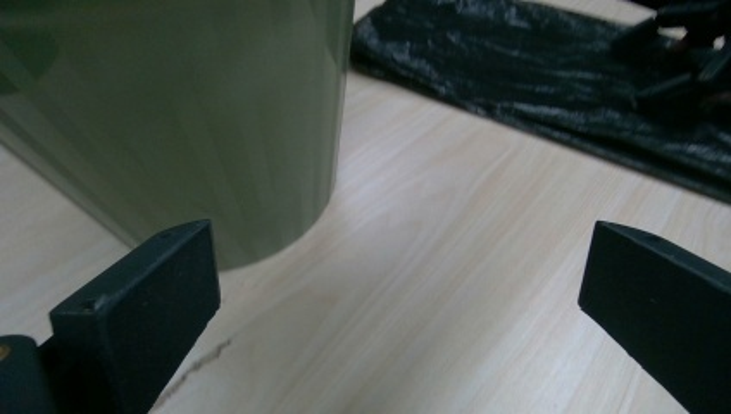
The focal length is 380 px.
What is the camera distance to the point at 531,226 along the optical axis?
265 millimetres

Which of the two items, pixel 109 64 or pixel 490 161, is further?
pixel 490 161

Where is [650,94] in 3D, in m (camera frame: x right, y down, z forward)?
(0.249, -0.099, 0.324)

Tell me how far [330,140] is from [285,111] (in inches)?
2.21

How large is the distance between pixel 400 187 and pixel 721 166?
0.256 m

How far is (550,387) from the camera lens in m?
0.204

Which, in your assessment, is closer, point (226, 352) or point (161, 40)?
point (161, 40)

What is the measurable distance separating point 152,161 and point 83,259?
14.2cm

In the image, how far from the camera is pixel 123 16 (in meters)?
0.105

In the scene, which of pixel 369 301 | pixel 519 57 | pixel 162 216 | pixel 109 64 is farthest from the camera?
pixel 519 57

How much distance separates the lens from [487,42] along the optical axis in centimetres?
39.3

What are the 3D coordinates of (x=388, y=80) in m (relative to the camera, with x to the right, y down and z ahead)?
(0.022, -0.123, 0.360)

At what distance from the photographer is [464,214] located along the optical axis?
0.884 ft

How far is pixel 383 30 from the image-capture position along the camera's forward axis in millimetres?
394

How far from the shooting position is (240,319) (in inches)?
8.64

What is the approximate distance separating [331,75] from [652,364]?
16.2cm

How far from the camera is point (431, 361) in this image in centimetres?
21.0
